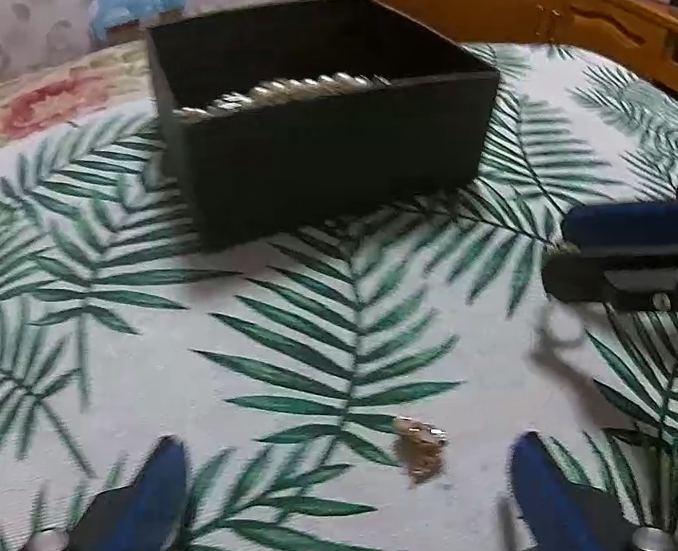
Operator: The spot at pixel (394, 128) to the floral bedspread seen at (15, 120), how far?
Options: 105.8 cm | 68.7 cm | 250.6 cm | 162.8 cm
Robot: 105.8 cm
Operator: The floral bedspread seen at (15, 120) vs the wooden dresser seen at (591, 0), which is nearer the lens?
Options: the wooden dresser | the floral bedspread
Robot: the floral bedspread
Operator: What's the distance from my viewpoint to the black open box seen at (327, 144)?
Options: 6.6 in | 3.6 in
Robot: 6.6 in
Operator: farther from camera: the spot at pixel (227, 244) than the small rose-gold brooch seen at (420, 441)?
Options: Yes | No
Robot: Yes
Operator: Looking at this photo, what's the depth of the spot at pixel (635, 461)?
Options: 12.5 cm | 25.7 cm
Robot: 12.5 cm
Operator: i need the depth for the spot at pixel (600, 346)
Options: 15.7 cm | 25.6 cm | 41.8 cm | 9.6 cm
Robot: 15.7 cm
